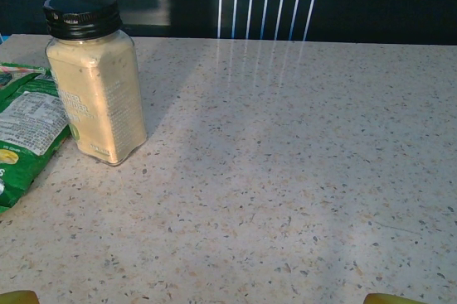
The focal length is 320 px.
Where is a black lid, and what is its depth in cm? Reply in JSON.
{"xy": [76, 16], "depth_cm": 17.4}
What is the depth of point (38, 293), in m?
0.18
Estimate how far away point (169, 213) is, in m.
0.21
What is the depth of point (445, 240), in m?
0.20
